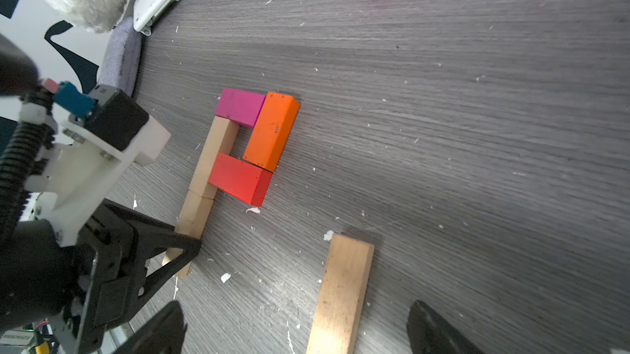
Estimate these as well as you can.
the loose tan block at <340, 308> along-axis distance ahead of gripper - 3.0 cm
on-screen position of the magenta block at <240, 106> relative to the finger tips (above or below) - above
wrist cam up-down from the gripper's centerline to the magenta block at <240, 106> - up 4.2 cm
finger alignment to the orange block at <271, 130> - left 2.6 cm, then up 3.1 cm
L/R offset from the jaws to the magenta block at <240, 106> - left 5.8 cm
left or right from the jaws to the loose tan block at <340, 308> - right
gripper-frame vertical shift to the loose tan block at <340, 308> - down 4.0 cm
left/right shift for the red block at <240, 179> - left 5.3 cm
